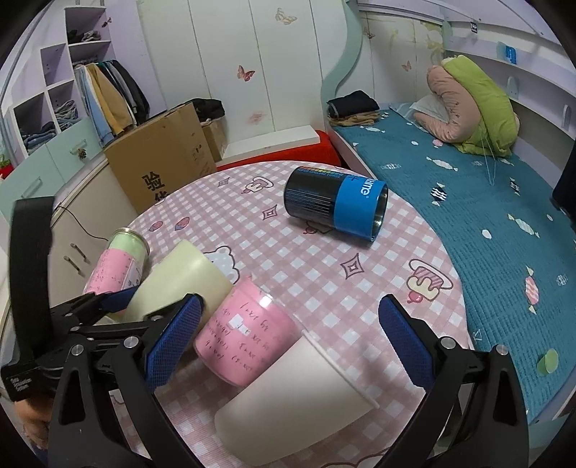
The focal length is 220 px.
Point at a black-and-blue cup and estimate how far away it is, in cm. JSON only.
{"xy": [349, 203], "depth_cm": 21.1}
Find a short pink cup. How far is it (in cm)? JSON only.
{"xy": [248, 332], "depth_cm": 12.6}
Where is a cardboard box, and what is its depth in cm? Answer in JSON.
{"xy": [215, 134], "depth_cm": 123.3}
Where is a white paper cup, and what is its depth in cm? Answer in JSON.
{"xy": [305, 399], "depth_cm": 9.1}
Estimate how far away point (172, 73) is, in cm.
109.8
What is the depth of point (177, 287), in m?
0.15
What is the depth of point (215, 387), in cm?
15.4
